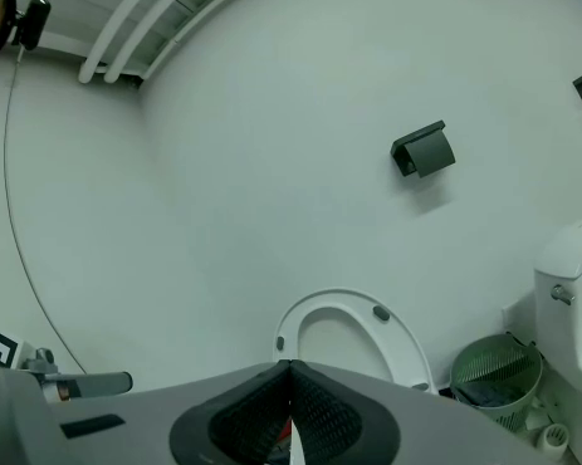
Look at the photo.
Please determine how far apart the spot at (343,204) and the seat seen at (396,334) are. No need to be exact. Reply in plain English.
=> Roughly 483 mm.
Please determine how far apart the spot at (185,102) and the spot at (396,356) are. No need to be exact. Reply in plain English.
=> Roughly 1504 mm.
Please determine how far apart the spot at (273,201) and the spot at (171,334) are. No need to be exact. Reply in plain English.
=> Roughly 721 mm.
